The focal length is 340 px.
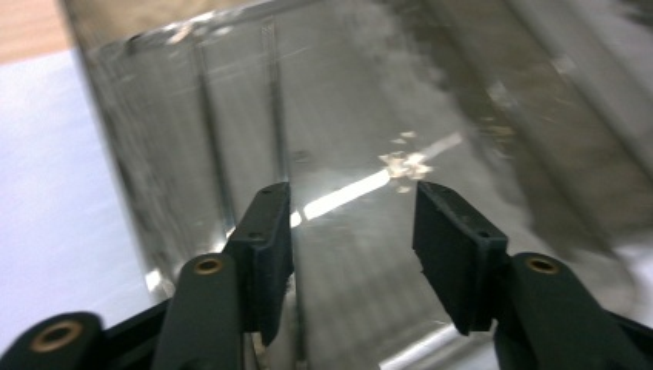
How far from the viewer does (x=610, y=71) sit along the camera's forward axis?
25.5 centimetres

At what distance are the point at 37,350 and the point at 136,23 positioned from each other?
233 millimetres

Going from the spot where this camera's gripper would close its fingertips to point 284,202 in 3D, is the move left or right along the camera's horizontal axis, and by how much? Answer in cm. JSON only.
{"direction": "left", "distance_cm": 2.1}

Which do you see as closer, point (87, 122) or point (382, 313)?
point (382, 313)

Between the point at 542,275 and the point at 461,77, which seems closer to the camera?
the point at 542,275

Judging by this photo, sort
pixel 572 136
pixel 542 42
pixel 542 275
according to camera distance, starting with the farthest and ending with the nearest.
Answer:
pixel 542 42 → pixel 572 136 → pixel 542 275

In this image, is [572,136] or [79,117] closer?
[79,117]

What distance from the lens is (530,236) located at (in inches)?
7.96

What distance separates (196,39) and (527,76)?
24.0cm

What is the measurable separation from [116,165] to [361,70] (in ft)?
0.544

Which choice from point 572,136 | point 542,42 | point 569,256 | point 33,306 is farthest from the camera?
point 542,42

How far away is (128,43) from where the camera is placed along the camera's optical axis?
0.727 ft

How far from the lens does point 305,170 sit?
0.203m

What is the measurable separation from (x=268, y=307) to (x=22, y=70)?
24.9 centimetres

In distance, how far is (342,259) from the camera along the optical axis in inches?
7.36

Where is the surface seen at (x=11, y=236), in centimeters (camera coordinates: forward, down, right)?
(17.6, 2.7, -16.7)

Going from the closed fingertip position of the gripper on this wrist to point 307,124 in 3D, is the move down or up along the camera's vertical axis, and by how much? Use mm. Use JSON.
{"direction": "up", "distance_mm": 47}

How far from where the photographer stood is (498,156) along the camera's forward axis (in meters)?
0.220

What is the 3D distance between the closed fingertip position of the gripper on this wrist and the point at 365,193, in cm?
8.9

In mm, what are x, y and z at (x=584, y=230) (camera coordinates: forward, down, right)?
(208, 28, 162)

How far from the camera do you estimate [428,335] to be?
0.178 m

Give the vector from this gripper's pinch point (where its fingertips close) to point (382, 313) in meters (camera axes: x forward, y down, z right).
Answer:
(0.066, 0.061, 0.021)

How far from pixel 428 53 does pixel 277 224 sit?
0.698ft

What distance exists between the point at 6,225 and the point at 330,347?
0.604 feet

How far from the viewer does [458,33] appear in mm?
253

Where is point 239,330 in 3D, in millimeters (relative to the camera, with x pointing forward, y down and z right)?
(50, 22, -13)

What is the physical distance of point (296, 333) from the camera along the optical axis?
0.172m
